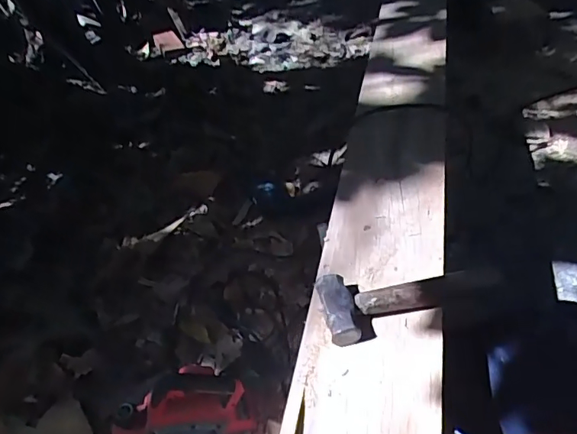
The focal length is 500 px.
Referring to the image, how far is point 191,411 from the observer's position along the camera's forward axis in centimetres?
86.8

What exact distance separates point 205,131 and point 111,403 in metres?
0.943

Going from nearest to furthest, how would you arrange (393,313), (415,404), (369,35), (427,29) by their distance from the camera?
(415,404) < (393,313) < (427,29) < (369,35)

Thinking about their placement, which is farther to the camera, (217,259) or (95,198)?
(95,198)

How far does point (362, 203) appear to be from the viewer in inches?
30.70

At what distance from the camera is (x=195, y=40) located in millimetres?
2213

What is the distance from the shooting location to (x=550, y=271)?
109.9cm

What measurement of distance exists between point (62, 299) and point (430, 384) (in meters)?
0.907

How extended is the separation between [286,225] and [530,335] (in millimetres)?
773

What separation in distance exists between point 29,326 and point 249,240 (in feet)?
1.780

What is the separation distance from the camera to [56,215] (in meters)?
1.362

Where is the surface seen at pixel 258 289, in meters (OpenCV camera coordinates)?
(-0.071, 0.170, 1.169)

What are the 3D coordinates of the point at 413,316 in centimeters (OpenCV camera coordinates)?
(15.8, 12.6, 62.8)

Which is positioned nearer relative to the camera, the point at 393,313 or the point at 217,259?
the point at 393,313

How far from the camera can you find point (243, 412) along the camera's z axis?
3.046 feet

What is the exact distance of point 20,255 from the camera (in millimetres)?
1241

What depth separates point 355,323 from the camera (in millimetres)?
607

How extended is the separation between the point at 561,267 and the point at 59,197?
1335 millimetres

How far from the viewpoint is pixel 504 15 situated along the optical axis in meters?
1.978

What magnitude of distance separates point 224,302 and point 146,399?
28.7cm

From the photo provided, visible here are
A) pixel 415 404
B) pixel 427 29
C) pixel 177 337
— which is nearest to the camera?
pixel 415 404

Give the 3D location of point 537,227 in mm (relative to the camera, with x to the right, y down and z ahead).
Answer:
(595, 25, 1188)
